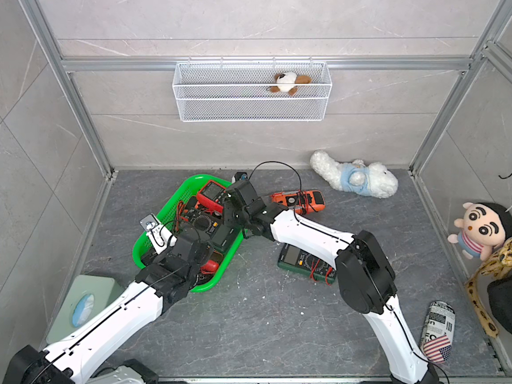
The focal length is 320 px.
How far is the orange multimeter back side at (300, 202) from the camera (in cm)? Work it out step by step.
Physical size ≈ 17.4 cm
Opposite edges: (274, 202), (325, 202)
Size in pixels = 325 - 274 = 51 px
Distance = focal length · physical size / size in pixels = 320 · 17.4 / 51 = 109.2 cm
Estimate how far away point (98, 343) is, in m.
0.459
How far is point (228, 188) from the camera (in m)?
0.793
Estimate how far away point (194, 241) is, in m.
0.618
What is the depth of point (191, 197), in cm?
107.7
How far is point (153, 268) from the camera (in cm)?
60.0
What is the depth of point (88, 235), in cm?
110.4
